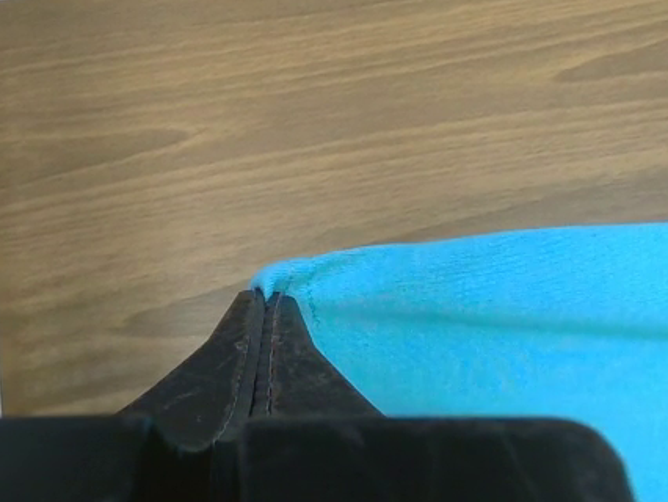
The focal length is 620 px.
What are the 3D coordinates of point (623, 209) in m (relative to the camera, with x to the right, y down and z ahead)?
(0.109, -0.016, 0.238)

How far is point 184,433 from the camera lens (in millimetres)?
69

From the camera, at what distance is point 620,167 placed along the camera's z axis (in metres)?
0.241

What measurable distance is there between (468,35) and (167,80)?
0.404 feet

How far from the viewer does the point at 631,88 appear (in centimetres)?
24.6

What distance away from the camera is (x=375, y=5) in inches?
9.84

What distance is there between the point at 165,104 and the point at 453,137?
11.5 cm

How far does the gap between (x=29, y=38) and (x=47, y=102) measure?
0.031 meters

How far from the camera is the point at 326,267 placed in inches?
8.67

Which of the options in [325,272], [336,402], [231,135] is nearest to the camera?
[336,402]

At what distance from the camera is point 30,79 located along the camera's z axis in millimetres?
243

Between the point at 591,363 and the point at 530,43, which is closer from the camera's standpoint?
the point at 591,363

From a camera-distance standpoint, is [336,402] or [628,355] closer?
[336,402]

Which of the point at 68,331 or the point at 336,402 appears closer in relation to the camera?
the point at 336,402

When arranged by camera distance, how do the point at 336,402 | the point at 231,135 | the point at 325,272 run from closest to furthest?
the point at 336,402
the point at 325,272
the point at 231,135

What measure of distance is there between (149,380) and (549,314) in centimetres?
14.9

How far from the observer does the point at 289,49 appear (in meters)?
0.247

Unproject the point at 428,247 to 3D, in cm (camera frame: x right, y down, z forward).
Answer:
(3.5, -0.2, 23.0)

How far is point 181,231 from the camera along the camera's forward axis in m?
0.235

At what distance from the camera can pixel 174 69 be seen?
24.5 cm

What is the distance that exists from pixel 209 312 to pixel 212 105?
0.083 m

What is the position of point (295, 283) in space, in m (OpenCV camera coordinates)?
(-0.014, 0.011, 0.213)

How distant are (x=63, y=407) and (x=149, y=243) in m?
0.069
